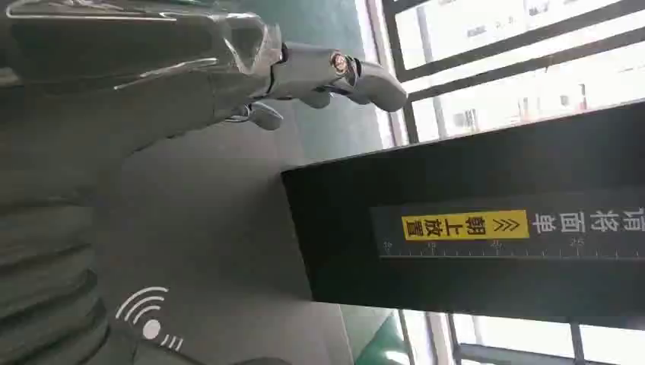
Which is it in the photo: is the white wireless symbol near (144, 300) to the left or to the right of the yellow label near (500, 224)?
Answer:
Left.
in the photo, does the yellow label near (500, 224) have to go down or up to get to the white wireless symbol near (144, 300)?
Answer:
Down.
